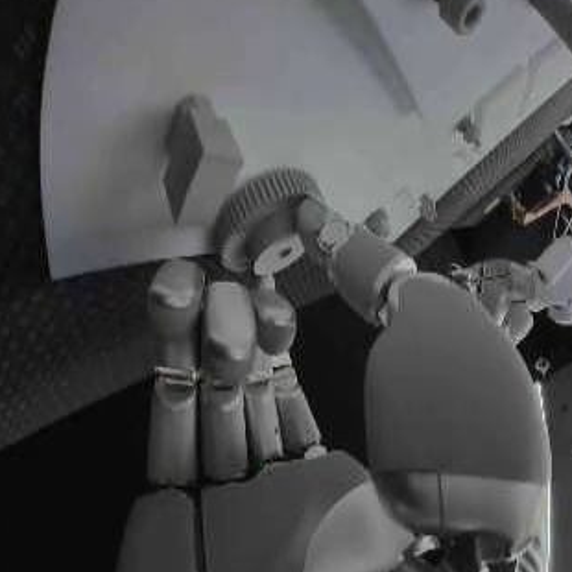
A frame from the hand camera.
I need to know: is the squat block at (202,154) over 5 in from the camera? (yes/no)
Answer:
no
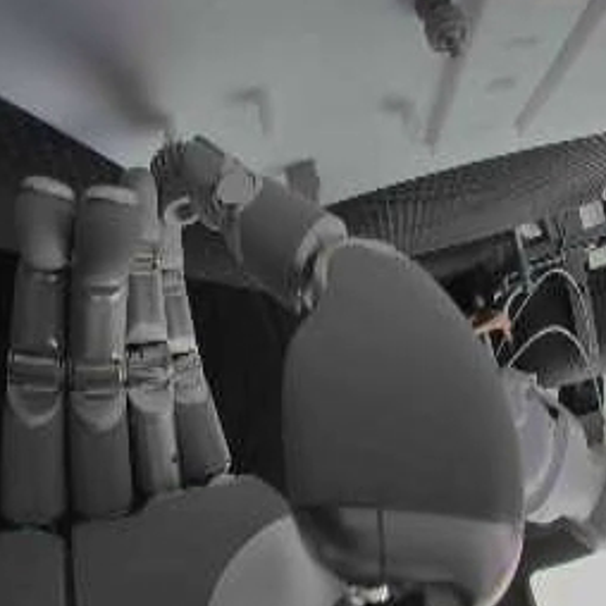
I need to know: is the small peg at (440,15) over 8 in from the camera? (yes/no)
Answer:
no
